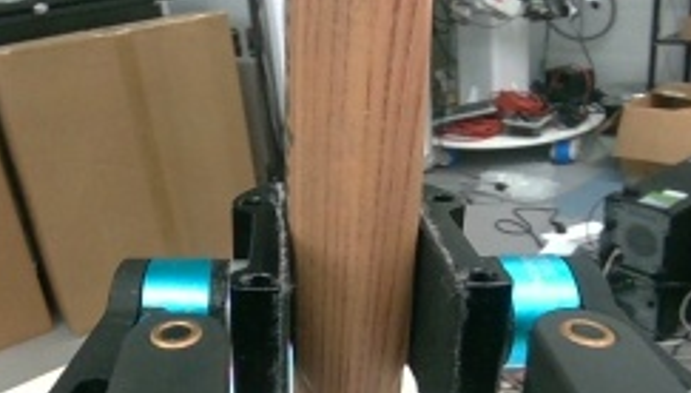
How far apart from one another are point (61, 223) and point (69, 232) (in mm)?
38

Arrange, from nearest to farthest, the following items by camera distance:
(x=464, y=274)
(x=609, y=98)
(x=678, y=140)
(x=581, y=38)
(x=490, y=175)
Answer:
1. (x=464, y=274)
2. (x=678, y=140)
3. (x=490, y=175)
4. (x=609, y=98)
5. (x=581, y=38)

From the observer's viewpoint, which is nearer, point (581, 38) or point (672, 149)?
point (672, 149)

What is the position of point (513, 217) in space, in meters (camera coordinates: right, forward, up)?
(0.621, 2.401, -0.082)

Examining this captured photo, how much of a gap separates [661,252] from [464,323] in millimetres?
1603

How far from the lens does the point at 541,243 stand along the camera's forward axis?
2181 mm

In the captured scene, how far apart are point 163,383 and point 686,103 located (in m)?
2.851

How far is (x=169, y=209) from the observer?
1988 millimetres

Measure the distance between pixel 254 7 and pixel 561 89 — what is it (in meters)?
2.176

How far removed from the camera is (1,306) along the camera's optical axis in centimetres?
178.6

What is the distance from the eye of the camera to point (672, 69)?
303.0 centimetres

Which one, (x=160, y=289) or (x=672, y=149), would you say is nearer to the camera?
(x=160, y=289)

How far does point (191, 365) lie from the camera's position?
6.1 centimetres

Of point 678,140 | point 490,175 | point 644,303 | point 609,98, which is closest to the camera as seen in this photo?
point 644,303

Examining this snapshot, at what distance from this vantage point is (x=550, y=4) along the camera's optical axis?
2807 millimetres

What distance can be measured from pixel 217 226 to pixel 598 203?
1.422m

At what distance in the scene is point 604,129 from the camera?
3.025 meters

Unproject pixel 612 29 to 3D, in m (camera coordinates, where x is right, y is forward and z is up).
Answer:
(1.299, 3.201, 0.816)

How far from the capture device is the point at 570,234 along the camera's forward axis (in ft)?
6.945

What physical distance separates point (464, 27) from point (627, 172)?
102.3 centimetres

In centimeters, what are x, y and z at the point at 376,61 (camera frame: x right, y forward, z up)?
(0.4, 8.1, 1.7)

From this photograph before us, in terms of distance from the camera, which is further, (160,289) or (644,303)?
(644,303)

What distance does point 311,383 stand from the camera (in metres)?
0.096
